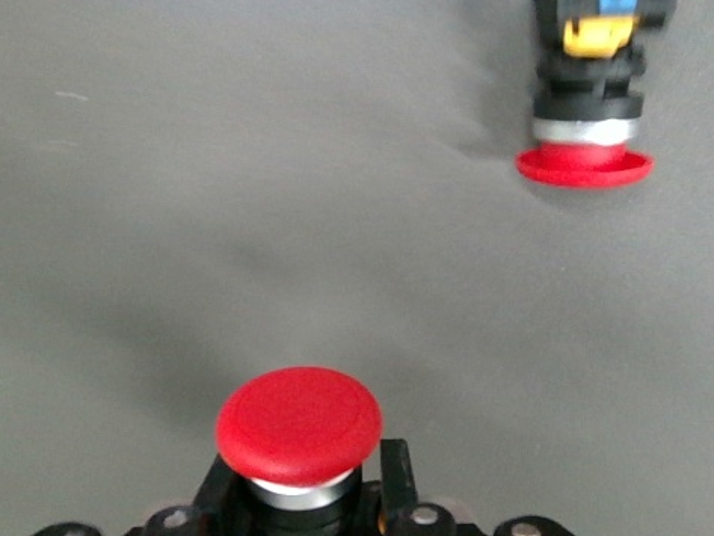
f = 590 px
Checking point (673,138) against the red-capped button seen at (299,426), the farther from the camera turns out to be point (673,138).
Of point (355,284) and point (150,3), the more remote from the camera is point (355,284).
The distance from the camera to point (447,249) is 8 in.
